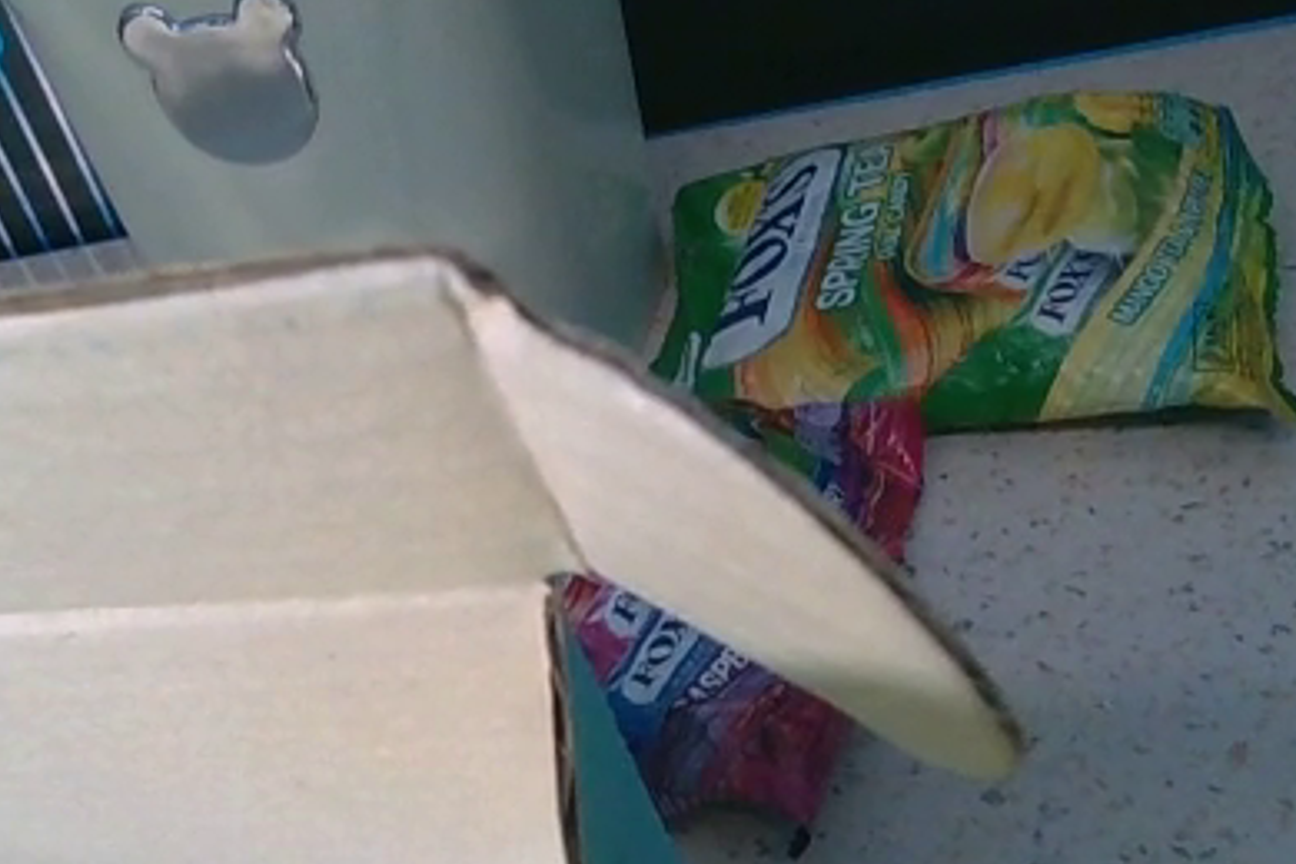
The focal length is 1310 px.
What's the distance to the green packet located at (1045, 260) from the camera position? roughly 12.1 inches
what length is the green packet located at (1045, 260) roughly 6.2 inches
